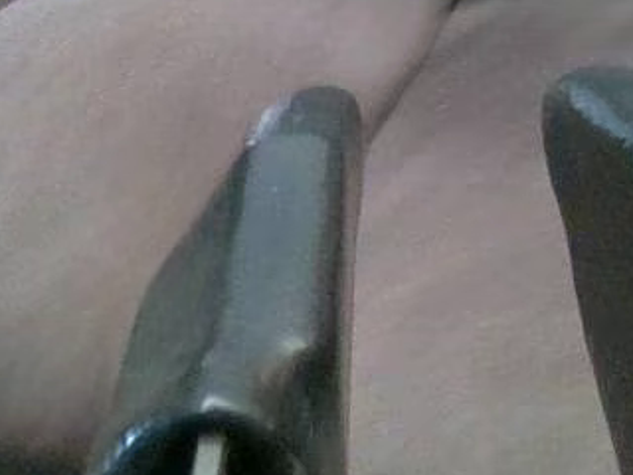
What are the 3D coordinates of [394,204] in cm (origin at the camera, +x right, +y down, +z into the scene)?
(4.4, -2.0, 45.0)

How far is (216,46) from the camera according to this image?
0.430 meters

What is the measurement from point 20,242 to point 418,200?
21.1 cm

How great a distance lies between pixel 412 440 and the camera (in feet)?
1.216

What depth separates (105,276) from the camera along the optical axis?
0.339 metres

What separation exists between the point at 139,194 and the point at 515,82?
10.60 inches

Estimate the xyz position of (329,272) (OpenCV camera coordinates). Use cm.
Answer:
(0.1, 0.2, 6.4)

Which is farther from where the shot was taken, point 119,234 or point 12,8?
point 12,8

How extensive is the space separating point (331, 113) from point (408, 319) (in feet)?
1.053

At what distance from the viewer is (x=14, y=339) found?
337 mm

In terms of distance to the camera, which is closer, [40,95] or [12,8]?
[40,95]

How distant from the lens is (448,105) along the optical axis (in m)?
0.510

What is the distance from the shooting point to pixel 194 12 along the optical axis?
1.455 ft

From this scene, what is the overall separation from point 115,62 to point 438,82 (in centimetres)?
23.2

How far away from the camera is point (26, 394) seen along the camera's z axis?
1.131 ft

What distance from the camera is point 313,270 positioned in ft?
0.207

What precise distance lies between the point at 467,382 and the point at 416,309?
0.148ft

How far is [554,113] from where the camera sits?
9.0cm

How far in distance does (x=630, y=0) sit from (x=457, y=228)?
0.883 feet

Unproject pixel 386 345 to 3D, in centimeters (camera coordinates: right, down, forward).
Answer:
(3.4, 5.0, 39.3)
